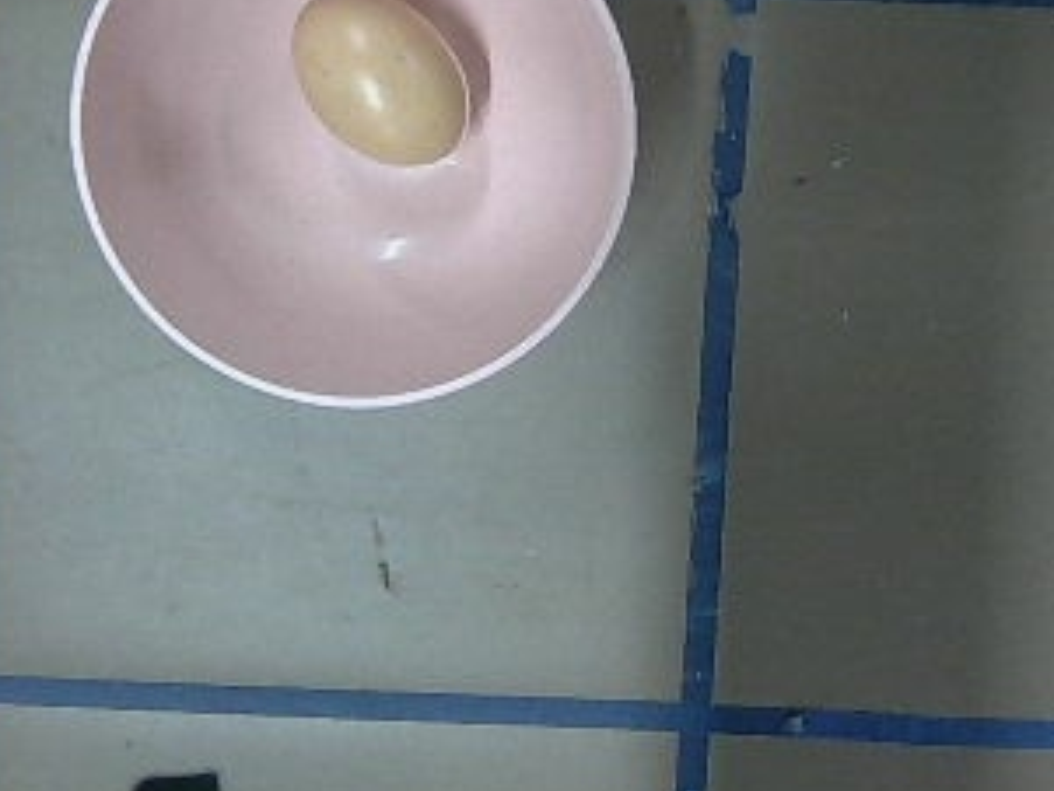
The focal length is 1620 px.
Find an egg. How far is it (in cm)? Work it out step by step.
Pixel: (383, 82)
Opposite edges: (319, 120), (439, 35)
Size in pixels = √((439 − 319)² + (120 − 35)²) = 147 px
Physical size ≈ 4.3 cm
Depth = focal length × physical size ÷ size in pixels = 1620 × 4.3 ÷ 147 = 47.4 cm
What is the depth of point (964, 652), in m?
0.523
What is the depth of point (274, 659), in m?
0.524
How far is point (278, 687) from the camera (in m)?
0.526
